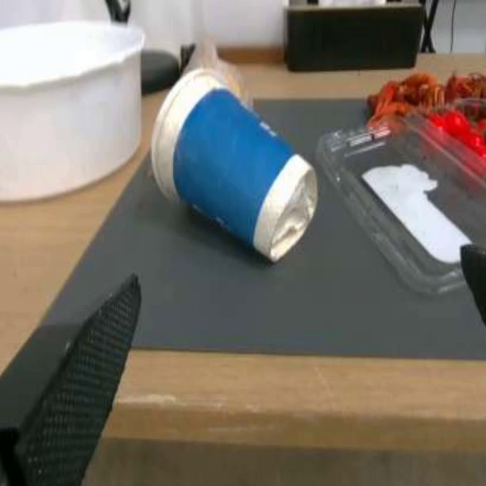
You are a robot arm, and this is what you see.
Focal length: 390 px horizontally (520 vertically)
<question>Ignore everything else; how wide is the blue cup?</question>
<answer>88 mm</answer>
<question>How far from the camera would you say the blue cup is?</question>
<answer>275 mm</answer>
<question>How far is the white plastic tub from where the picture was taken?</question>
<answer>318 mm</answer>
